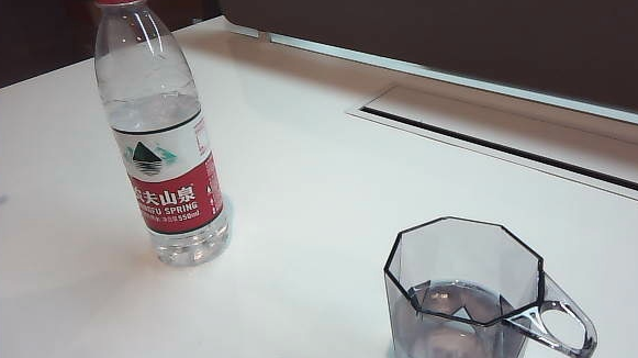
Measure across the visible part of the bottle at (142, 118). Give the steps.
Real span ≈ 6.1 cm
Edge pixels: (112, 128), (198, 100)
Span in pixels = √((198 − 112)² + (128 − 100)²) = 90 px
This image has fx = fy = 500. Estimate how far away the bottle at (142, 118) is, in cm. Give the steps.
Depth = focal length × real span / span in pixels = 500 × 6.1 / 90 = 33.9 cm
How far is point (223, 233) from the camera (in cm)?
43.1
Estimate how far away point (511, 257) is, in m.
0.28
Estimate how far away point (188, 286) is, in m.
0.40
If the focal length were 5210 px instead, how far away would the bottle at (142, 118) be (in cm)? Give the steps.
Depth = focal length × real span / span in pixels = 5210 × 6.1 / 90 = 353.1 cm
